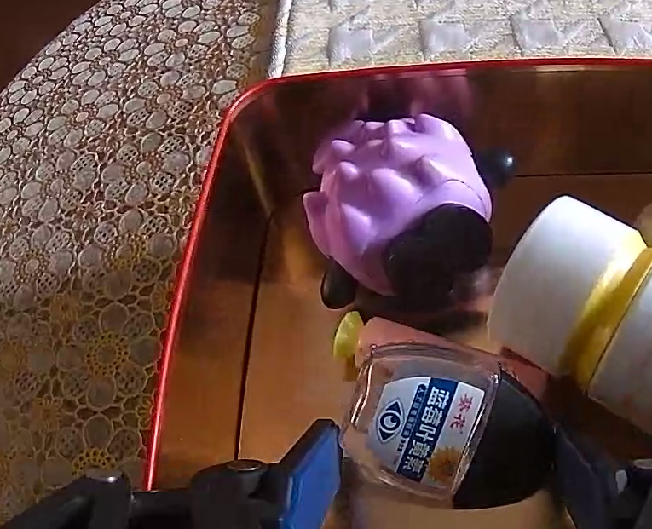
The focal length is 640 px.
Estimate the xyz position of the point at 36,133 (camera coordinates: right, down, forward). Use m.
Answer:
(-0.158, -0.070, 0.315)

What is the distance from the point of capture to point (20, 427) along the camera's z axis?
0.22m

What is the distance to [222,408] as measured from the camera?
0.17 meters

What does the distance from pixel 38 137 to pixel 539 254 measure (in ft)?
0.89

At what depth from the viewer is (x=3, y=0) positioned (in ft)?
5.09

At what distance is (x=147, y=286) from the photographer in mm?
239

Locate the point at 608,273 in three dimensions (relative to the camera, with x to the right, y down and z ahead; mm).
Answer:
(66, 2, 139)

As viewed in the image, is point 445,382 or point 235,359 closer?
point 445,382

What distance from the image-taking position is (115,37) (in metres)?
0.35

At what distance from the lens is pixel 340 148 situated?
0.18m

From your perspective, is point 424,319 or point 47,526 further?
point 424,319

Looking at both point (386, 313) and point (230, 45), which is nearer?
point (386, 313)

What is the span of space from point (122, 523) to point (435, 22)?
0.27 m

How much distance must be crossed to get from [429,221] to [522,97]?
0.05 metres

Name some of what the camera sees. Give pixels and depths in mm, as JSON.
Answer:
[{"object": "black cap", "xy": [507, 444], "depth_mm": 142}, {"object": "purple toy", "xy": [394, 199], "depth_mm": 167}, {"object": "red tin", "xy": [181, 310], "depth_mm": 150}]

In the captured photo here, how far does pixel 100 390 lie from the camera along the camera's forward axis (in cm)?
21.8

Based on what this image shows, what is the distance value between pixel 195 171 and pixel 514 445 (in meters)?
0.18

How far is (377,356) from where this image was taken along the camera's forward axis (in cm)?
15.3
